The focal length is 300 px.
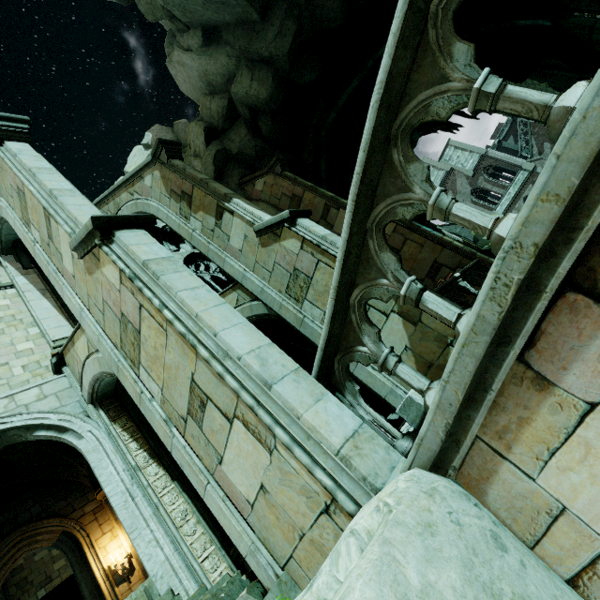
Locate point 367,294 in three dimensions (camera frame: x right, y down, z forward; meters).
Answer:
(0.63, -0.05, 2.76)

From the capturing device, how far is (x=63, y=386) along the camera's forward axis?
8242 mm

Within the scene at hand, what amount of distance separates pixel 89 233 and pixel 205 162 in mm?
14116

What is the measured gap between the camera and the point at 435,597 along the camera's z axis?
1.44 m

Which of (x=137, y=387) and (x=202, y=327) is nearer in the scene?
(x=202, y=327)

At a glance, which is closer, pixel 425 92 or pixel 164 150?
pixel 425 92

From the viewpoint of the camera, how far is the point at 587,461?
1833mm

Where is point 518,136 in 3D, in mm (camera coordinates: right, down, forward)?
(29416, -21983, 40312)

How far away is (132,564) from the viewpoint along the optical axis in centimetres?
993

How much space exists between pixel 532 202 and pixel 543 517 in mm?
2116

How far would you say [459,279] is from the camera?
8.07 m

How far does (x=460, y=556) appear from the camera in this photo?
1689 mm

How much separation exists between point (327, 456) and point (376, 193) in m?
2.28

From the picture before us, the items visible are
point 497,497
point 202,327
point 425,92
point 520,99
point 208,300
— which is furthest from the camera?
point 208,300

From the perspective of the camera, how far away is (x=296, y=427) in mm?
2773

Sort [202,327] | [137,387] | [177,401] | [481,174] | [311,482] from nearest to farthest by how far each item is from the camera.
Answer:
[311,482], [202,327], [177,401], [137,387], [481,174]

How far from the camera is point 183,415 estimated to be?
13.7 feet

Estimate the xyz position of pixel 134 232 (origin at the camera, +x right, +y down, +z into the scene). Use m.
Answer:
(-2.55, -1.05, 4.62)

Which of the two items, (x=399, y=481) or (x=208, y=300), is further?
(x=208, y=300)

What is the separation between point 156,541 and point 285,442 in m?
5.82

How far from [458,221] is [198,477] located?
14.6 feet

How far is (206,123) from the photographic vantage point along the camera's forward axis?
16797 mm

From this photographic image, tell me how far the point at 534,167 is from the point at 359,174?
49.9 meters
